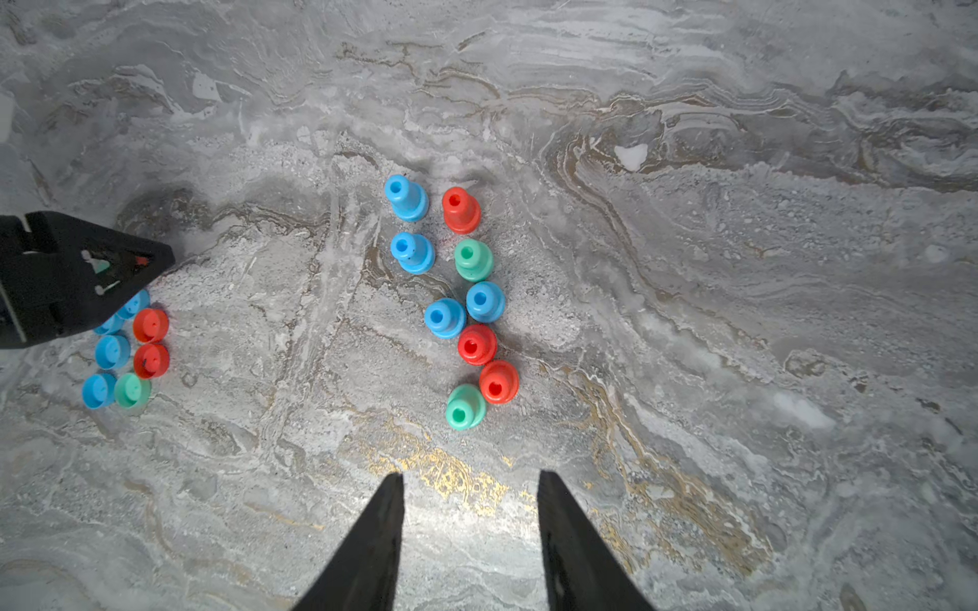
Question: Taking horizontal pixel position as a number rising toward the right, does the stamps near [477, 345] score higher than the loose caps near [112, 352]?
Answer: yes

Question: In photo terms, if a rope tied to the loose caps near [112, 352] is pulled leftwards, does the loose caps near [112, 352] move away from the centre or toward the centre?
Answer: away from the centre

